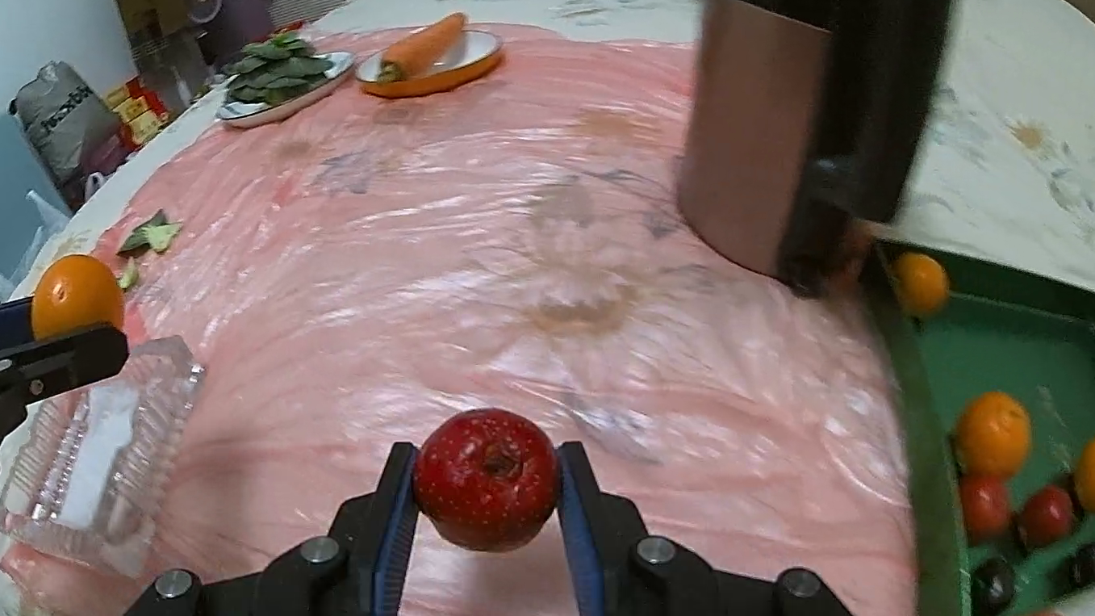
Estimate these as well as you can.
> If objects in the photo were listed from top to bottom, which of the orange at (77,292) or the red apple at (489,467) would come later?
the red apple
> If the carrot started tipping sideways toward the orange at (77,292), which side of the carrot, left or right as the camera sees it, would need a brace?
left
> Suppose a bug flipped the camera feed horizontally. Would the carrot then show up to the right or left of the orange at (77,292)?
left
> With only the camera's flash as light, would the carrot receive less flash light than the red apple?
yes
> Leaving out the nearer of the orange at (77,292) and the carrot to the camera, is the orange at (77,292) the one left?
no
